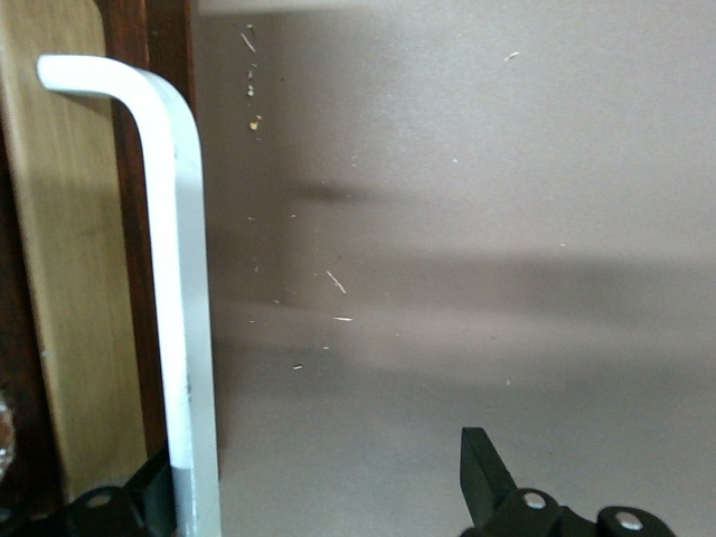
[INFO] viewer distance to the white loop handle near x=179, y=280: 4.5 in
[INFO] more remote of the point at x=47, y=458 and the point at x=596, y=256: the point at x=596, y=256
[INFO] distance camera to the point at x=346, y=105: 9.2 in
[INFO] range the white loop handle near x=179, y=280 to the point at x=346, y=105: 6.2 in
